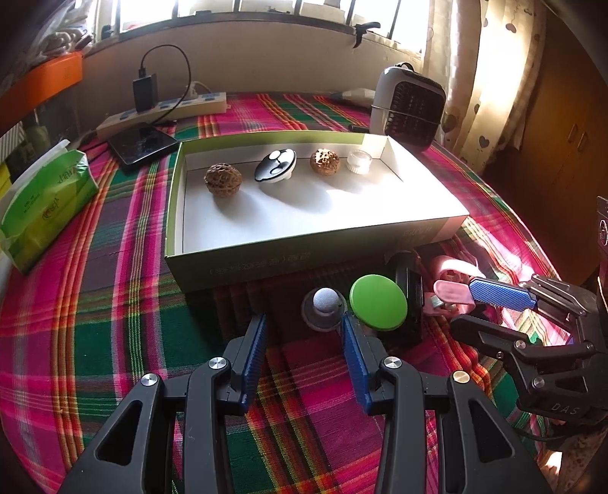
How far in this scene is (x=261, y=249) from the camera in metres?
0.125

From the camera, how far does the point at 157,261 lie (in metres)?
0.142

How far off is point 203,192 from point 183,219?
37 millimetres

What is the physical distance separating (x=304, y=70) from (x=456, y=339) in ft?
2.018

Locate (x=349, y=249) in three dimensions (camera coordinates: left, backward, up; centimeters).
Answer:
(-3.0, -15.3, 0.6)

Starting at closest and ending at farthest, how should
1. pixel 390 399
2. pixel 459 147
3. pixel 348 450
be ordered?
pixel 390 399 < pixel 348 450 < pixel 459 147

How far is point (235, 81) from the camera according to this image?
0.412 m

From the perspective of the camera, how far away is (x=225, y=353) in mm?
84

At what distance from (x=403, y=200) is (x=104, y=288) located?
0.282m

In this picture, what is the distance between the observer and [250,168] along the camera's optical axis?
0.720 ft

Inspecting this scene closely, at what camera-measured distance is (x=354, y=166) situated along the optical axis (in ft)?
0.780

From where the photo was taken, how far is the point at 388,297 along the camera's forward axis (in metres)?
0.117

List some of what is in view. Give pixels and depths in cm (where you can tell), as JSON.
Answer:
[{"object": "heart-patterned curtain", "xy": [483, 83]}, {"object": "grey-capped knob", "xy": [324, 304], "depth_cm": 10.9}, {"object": "wooden cabinet", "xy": [562, 125]}, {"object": "box", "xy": [304, 262], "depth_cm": 14.7}, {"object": "pale sill ledge", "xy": [235, 18]}]

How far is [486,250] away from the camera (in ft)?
0.677

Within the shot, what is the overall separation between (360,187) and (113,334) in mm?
247

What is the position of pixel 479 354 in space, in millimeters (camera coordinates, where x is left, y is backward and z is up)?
(-134, -129, -73)

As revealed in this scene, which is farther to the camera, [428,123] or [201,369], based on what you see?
[428,123]
